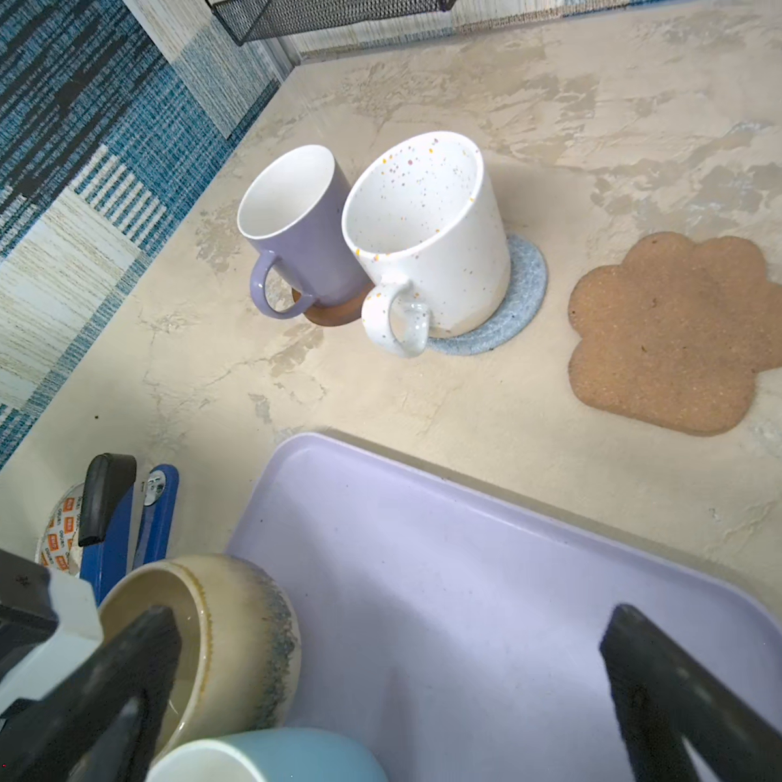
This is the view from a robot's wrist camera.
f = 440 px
1. How far does the hand have to reach forward to get level with the blue stapler at x=151, y=515?
22.1 cm.
2. Is the blue stapler at x=151, y=515 located at the right of the gripper, in this picture?
No.
3. What's the distance from the claw tips to the tape roll at x=63, y=535?
41.0 cm.
